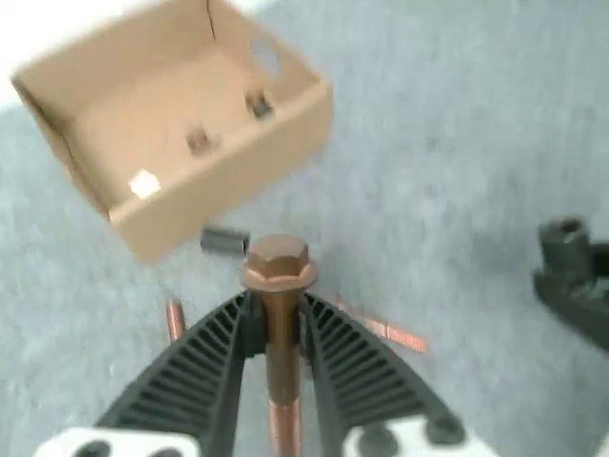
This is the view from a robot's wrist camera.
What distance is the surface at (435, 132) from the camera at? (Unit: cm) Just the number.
39.2
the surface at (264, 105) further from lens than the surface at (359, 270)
yep
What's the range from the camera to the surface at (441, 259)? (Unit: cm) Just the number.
33.0
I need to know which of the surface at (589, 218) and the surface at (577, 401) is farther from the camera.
surface at (589, 218)
